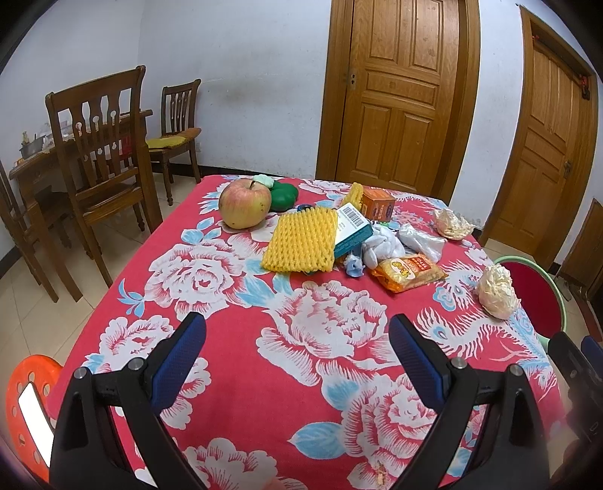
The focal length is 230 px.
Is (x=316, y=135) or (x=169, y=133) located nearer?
(x=316, y=135)

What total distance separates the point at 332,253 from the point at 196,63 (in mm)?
2030

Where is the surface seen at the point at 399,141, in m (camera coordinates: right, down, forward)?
(0.741, -0.793, 1.459)

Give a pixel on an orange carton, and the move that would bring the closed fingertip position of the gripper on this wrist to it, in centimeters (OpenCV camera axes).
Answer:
[378, 203], offset (12.5, -10.6, 21.2)

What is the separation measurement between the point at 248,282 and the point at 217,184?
304 mm

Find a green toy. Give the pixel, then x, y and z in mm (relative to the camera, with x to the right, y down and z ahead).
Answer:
(284, 196), at (-23, -86, 369)

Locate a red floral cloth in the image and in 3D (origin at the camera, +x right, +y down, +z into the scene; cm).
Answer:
[233, 324], at (-6.1, 7.0, 20.3)

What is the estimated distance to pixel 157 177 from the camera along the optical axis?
1972mm

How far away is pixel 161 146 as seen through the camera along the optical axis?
4.276 ft

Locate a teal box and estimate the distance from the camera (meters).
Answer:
(350, 230), 0.245 meters

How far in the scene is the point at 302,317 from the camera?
21.4 cm

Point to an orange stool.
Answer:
(34, 367)

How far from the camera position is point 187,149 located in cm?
155.3

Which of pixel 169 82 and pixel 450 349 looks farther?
pixel 169 82

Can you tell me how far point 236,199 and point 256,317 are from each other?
15.3 centimetres

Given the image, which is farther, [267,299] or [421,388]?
[267,299]

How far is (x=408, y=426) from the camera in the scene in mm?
126

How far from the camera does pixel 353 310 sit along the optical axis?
22.3 centimetres

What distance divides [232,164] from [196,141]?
42.8 centimetres

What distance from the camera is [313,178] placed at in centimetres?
162.7

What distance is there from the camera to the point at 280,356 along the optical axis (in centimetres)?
18.0

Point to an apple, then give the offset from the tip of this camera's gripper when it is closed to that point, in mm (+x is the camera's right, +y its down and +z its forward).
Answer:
[245, 203], offset (-68, -93, 157)

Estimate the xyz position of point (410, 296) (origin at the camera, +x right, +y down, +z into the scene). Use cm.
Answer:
(12.8, 5.4, 23.9)
